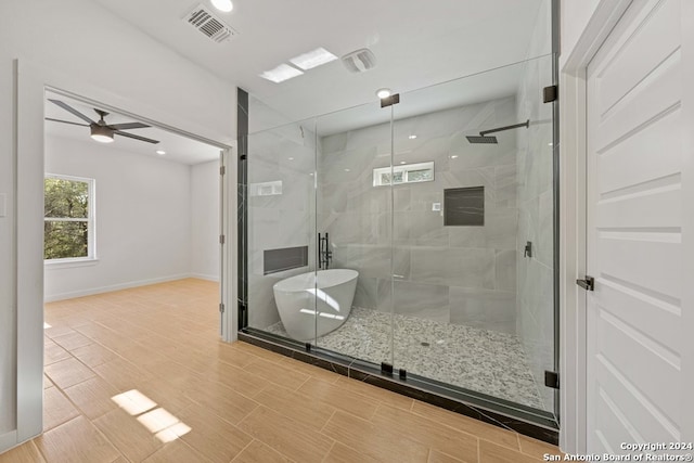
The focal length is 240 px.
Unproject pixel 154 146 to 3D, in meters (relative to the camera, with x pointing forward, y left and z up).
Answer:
(4.49, 3.55, 1.56)

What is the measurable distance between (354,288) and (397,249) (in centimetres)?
75

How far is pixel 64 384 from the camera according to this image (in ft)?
5.87

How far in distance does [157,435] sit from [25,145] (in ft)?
5.67

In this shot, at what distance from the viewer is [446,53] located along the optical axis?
212 centimetres

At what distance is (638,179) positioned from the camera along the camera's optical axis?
85 centimetres

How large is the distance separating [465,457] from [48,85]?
3.07 m

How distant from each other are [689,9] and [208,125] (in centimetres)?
280

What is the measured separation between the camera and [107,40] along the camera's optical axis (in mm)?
1695

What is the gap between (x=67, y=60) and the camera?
151 cm

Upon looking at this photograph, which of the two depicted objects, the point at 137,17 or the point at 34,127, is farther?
the point at 137,17

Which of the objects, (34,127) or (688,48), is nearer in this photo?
(688,48)

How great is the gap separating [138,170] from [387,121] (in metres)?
5.03

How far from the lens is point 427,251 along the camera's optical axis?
2.93 metres

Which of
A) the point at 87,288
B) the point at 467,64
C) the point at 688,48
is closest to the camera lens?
the point at 688,48

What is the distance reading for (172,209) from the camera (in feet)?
17.9

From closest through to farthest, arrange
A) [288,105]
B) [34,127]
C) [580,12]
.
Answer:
[580,12] → [34,127] → [288,105]

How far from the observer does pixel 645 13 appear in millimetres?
813

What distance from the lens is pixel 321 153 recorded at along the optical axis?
3213 millimetres

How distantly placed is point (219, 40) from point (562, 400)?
3.32 m

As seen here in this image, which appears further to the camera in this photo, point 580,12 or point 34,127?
point 34,127

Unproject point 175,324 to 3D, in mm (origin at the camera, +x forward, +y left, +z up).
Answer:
(2938, 2075, -1126)

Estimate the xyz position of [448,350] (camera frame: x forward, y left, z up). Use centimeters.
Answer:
(229, -95, -112)
